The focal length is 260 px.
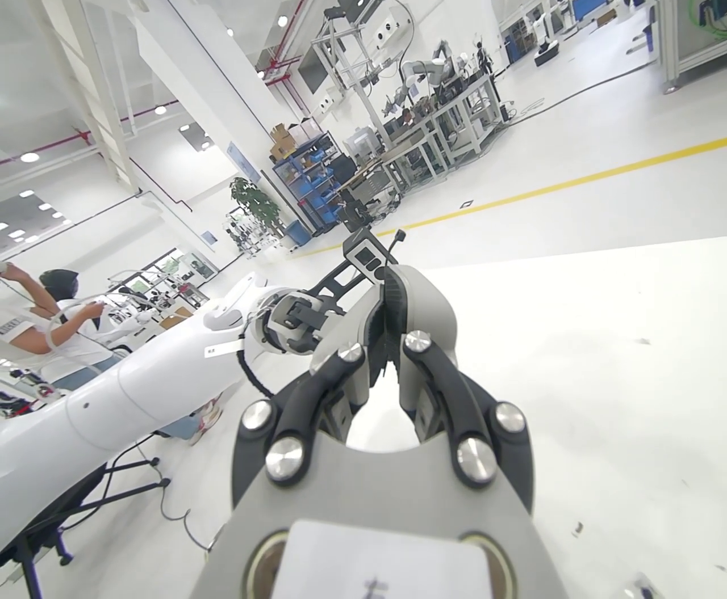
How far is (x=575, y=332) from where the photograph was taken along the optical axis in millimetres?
338

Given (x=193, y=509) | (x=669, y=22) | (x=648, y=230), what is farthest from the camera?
(x=669, y=22)

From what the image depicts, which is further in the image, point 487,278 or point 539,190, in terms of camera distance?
point 539,190

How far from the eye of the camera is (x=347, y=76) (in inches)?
143.65

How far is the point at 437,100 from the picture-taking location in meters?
3.33

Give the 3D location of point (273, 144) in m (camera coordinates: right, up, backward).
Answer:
(-1.764, 2.149, -3.982)

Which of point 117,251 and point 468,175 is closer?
point 468,175

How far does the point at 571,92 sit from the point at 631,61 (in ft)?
1.80

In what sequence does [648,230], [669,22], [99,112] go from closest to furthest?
[648,230], [669,22], [99,112]

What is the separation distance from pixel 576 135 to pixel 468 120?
140.3 cm

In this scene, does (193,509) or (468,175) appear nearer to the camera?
(193,509)

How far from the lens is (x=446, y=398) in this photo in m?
0.07

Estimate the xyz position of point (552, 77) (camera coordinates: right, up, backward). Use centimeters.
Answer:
(256.3, 311.8, -388.7)

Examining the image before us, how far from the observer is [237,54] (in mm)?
3609

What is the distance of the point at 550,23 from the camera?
452.2 cm

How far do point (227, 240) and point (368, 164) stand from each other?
15.165ft

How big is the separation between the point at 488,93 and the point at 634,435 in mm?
4257

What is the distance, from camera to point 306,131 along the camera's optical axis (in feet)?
13.16

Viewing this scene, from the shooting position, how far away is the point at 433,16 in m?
4.41

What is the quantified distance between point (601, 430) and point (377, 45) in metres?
6.24

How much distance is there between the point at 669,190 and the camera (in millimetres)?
1242

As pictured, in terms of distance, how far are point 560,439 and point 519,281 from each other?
274 millimetres

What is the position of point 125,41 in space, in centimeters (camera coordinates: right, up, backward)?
(-397.0, 364.9, -382.3)
